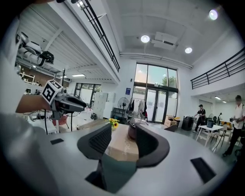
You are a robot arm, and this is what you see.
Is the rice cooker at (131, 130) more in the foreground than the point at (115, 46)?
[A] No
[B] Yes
B
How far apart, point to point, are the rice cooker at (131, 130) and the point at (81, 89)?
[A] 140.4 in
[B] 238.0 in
B
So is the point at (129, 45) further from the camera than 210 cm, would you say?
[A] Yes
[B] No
A
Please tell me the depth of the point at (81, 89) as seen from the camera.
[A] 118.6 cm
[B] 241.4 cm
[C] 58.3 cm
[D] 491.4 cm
D
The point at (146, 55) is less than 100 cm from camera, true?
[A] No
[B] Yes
A
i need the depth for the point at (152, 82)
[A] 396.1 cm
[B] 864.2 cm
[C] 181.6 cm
A
